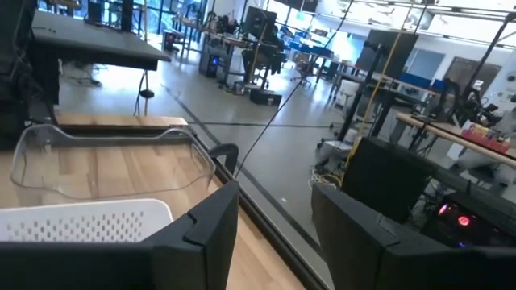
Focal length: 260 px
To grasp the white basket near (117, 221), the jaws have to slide left.
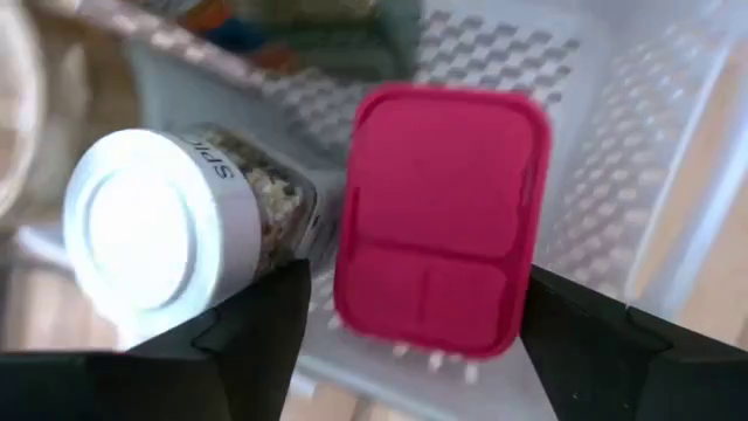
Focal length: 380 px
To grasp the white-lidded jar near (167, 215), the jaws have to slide left.
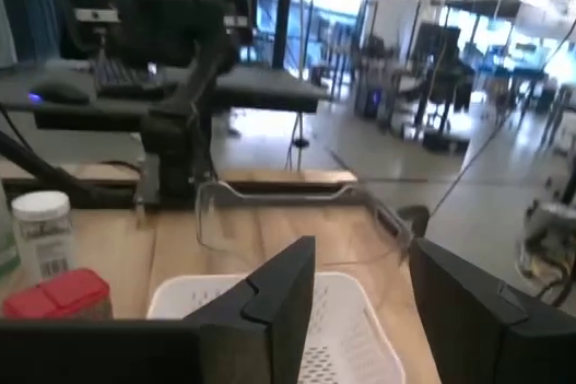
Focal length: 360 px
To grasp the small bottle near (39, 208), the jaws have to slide left.
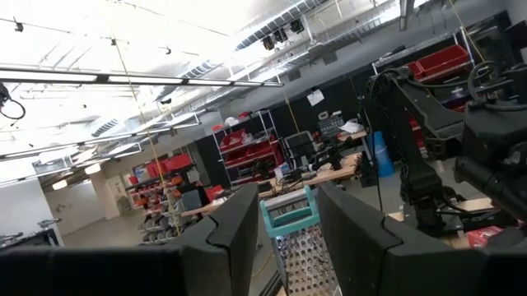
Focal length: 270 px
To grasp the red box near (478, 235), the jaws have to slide right.
